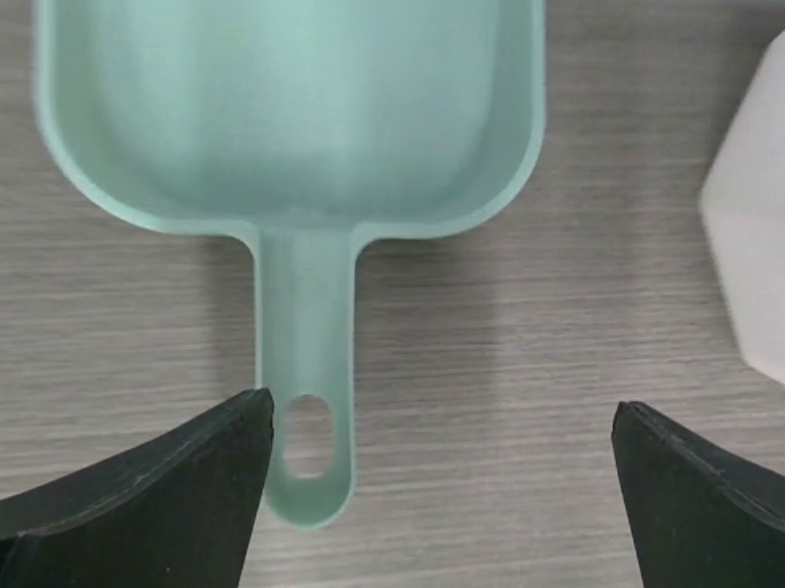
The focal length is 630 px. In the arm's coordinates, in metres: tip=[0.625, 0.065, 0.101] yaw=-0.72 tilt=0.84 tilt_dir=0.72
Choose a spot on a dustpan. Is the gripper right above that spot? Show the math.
Dustpan: at (305, 102)
Where the gripper would land: (416, 375)
Error right in the image ≈ -0.035 m
Error up in the image ≈ 0.086 m
Image right, in the arm's axes = (cos(yaw), sin(yaw)) = (cos(-0.72), sin(-0.72)) = (0.752, -0.659)
Image up, in the arm's axes = (-sin(yaw), cos(yaw)) = (0.659, 0.752)
Move = error right × image right + error up × image up = -0.035 × (0.752, -0.659) + 0.086 × (0.659, 0.752) = (0.030, 0.088) m
Target = tip + move = (0.625, 0.065) + (0.030, 0.088) = (0.655, 0.153) m
Distance to move = √(0.030² + 0.088²) = 0.093 m
Lined up (within 0.02 m)? 0.093 ≥ 0.02, so no
